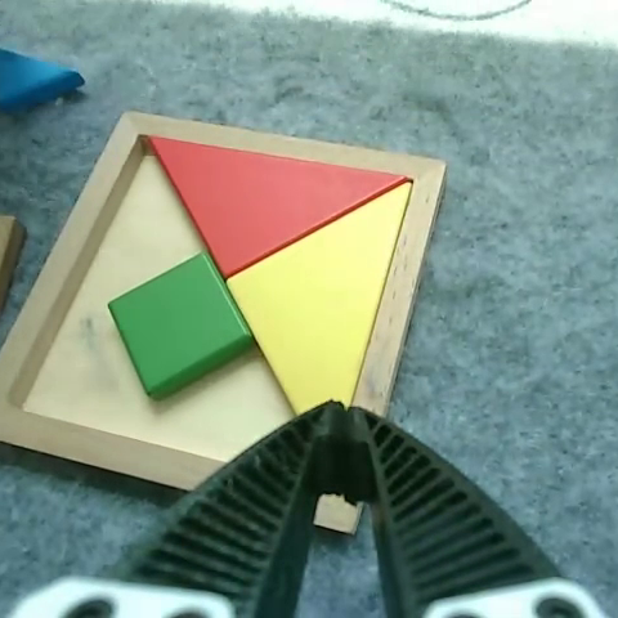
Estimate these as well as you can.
The segment joining the yellow triangle at (322, 316) and the green square at (179, 323) has a length of 4 cm.
The green square at (179, 323) is approximately 3 cm in width.
Between the yellow triangle at (322, 316) and the blue triangle at (26, 79), the more distant from the lens is the blue triangle.
The range from the camera to the red triangle at (258, 196) is 19 cm.
The square wooden tray at (424, 232) appears at a camera distance of 18 cm.
